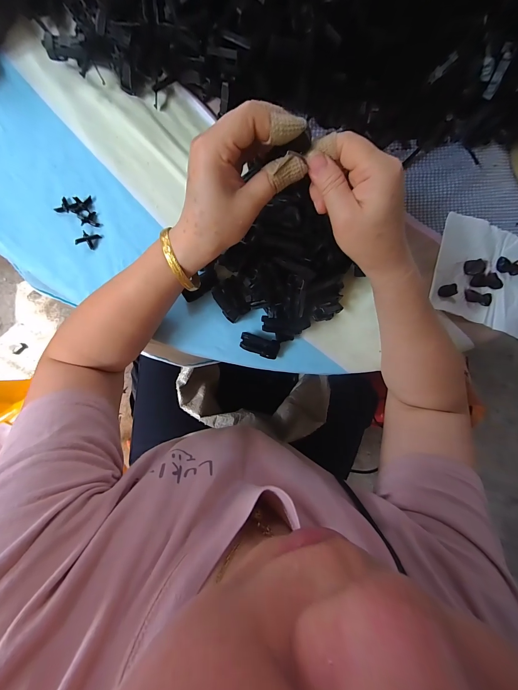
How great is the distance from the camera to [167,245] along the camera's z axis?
0.23 meters

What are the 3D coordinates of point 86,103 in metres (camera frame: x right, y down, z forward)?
(-0.210, -0.294, 0.339)

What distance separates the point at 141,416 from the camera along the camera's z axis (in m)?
0.60

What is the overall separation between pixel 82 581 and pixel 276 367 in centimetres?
24.1

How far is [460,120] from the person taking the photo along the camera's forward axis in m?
0.37

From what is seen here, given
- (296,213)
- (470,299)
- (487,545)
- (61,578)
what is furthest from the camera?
(470,299)

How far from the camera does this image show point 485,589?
18.5cm

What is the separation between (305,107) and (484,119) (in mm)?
230

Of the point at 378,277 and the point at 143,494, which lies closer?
the point at 143,494

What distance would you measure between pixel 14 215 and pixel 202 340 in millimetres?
260

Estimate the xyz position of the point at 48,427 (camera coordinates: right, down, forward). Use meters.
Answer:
(-0.166, 0.065, 0.220)

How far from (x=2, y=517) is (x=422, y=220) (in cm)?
50.7

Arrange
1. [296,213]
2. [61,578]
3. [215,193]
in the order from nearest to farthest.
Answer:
1. [61,578]
2. [215,193]
3. [296,213]

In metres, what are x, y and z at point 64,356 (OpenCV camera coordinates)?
(-0.191, 0.012, 0.273)

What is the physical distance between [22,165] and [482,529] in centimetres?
59.0

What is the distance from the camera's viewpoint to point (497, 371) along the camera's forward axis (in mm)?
1191

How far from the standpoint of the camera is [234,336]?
1.097 feet

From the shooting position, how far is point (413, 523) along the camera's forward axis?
0.724 ft

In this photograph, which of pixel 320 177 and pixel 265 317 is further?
pixel 265 317

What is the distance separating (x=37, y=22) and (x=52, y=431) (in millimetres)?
470

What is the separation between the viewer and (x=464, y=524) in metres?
0.22

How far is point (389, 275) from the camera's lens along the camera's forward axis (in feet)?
0.75
